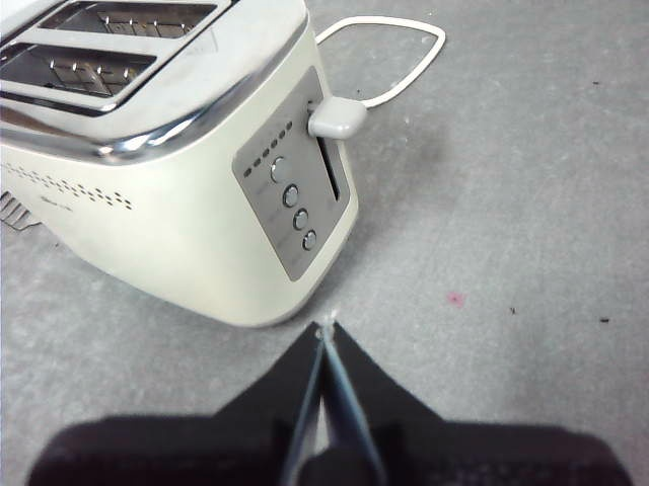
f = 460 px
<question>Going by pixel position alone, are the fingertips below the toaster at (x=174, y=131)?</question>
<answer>Yes</answer>
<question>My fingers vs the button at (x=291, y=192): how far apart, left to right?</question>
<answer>Left: 2.3 centimeters</answer>
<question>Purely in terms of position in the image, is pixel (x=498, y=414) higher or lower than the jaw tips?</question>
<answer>Lower</answer>
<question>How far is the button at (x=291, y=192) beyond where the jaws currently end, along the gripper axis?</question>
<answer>14.1 centimeters</answer>
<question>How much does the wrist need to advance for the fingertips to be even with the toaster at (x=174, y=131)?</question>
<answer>8.9 centimeters</answer>
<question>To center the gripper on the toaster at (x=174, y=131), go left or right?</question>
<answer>Left</answer>
